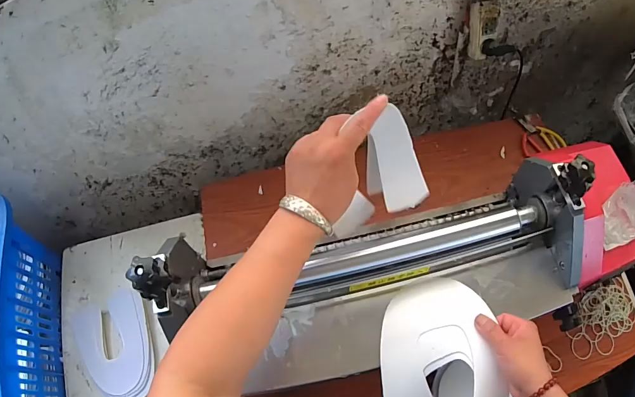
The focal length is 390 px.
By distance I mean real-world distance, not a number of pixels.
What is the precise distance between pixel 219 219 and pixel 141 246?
0.609 feet

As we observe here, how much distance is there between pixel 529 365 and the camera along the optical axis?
1.142 feet

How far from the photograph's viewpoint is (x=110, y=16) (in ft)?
1.69

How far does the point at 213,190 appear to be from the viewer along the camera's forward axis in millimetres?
814

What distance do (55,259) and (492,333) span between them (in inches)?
36.34

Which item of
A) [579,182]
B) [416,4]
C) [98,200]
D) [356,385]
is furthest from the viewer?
[98,200]

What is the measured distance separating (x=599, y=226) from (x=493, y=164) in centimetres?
36.1

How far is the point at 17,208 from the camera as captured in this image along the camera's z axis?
2.664 ft

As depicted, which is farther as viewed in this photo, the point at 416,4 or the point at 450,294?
the point at 416,4

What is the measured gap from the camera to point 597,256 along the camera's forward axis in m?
0.44

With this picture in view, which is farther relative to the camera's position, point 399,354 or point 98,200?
point 98,200

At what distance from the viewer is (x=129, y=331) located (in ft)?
2.16

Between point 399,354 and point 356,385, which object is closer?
point 399,354

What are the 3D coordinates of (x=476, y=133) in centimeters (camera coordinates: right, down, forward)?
(35.7, -14.8, 82.1)

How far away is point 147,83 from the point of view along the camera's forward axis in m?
0.66

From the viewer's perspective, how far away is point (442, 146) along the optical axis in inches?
31.75

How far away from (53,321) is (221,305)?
62.1 centimetres

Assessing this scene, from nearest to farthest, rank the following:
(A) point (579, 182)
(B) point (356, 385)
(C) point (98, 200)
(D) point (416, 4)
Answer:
1. (A) point (579, 182)
2. (B) point (356, 385)
3. (D) point (416, 4)
4. (C) point (98, 200)

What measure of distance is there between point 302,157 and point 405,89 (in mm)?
544

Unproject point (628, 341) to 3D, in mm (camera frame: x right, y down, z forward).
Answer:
(616, 287, 551)

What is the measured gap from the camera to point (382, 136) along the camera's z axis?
49.0cm

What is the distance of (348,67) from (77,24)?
1.726 feet

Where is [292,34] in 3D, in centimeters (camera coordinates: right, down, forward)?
(-4.8, -29.3, 65.2)
